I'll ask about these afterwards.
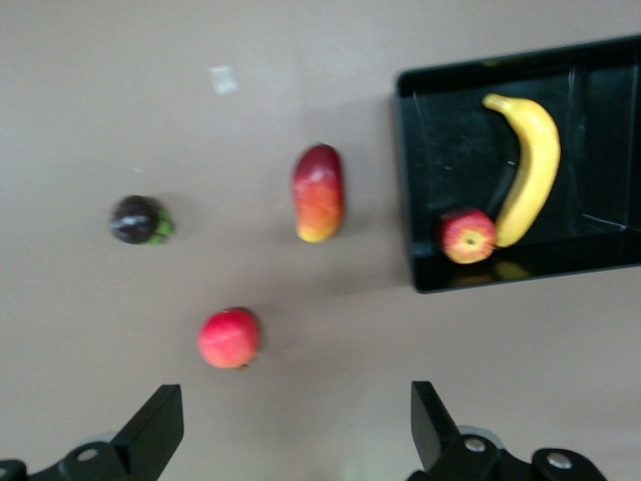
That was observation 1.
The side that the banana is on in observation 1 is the right.
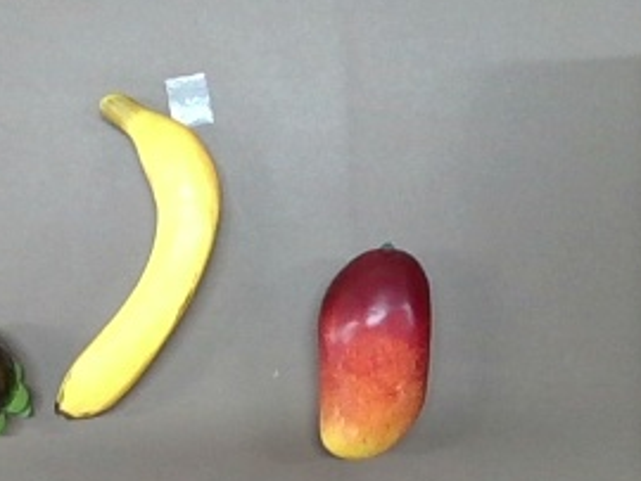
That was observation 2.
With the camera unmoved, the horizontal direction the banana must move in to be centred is right.
